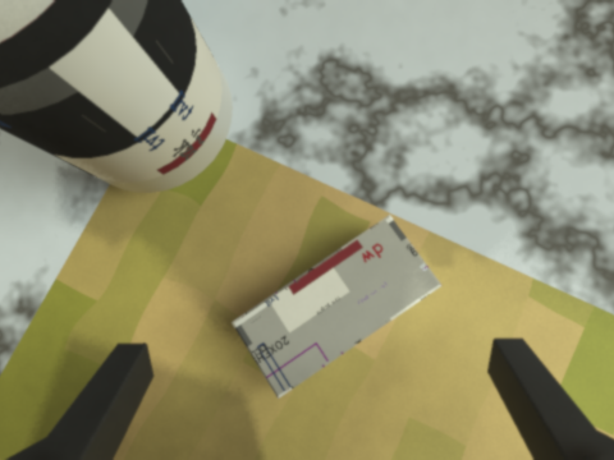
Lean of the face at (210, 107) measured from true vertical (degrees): 0
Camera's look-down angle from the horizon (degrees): 78
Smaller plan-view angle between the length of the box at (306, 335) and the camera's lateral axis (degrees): 34
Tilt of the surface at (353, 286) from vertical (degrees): 90
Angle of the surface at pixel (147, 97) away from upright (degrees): 0
